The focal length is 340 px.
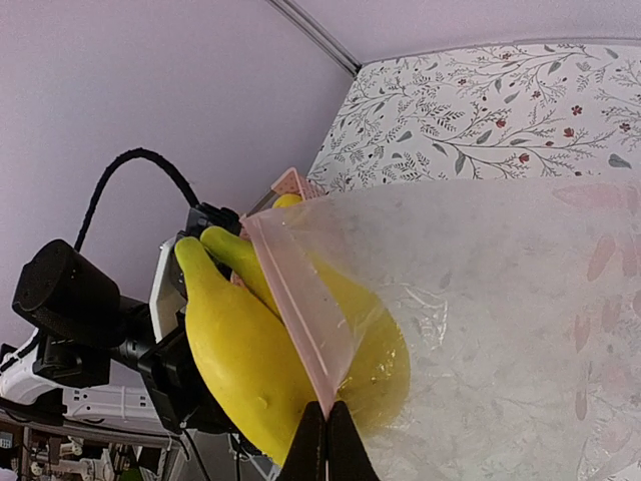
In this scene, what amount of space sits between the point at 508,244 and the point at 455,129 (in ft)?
0.683

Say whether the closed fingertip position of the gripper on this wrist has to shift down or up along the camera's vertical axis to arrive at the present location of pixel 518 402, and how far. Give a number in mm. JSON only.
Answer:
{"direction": "down", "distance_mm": 122}

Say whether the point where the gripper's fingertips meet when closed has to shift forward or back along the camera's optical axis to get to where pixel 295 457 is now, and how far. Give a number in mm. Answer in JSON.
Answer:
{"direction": "back", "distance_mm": 30}

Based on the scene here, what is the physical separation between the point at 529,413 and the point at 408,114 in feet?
1.654

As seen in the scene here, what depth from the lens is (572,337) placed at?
283 millimetres

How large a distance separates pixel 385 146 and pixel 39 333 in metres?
0.579

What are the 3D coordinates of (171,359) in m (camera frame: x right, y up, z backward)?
(-0.086, -0.069, -0.174)

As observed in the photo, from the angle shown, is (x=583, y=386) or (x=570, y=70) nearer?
(x=583, y=386)

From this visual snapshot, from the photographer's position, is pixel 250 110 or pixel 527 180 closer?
pixel 527 180

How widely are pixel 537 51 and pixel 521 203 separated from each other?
0.276 metres

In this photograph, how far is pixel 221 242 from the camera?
0.428ft

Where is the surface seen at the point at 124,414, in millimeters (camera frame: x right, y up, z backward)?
(-285, -253, -391)

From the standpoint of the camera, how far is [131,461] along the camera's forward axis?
917 mm

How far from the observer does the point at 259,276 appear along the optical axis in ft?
0.386

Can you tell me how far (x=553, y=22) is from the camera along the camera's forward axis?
379 millimetres

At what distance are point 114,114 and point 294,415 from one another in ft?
1.993

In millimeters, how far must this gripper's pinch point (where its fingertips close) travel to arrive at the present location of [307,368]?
16

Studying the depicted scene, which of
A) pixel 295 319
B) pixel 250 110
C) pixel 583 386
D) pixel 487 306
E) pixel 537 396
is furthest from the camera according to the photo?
pixel 250 110

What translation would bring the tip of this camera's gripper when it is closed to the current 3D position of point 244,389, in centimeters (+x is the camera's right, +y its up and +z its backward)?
(-2.5, 0.7, -0.1)

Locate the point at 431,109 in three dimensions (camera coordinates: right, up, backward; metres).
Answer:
(0.188, 0.222, -0.539)

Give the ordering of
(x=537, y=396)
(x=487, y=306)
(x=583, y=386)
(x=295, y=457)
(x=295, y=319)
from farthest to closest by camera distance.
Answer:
1. (x=487, y=306)
2. (x=537, y=396)
3. (x=583, y=386)
4. (x=295, y=319)
5. (x=295, y=457)

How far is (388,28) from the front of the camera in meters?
0.601

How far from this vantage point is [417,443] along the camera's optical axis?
35.2 cm

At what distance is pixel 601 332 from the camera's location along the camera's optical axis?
0.261 m

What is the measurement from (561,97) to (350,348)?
47.9cm

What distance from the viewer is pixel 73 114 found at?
454 millimetres
